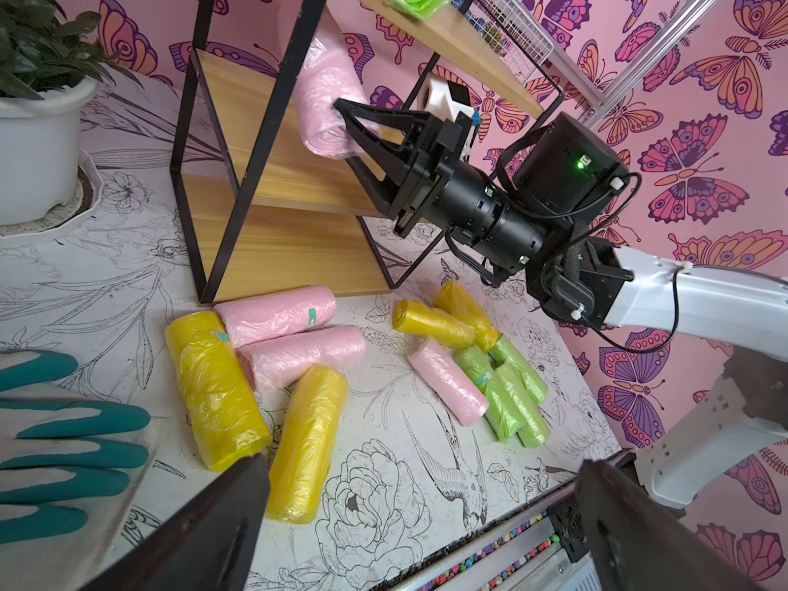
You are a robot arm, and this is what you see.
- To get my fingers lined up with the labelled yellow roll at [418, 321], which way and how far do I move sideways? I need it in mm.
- 10 mm left
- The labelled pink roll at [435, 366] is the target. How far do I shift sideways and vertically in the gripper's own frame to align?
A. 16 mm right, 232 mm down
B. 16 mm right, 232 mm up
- A
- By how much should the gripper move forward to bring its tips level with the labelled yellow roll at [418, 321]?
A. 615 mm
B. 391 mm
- B
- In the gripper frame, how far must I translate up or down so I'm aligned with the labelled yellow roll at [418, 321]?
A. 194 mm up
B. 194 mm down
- B
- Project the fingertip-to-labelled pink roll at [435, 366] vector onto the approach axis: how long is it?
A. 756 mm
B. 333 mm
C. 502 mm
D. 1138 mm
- B
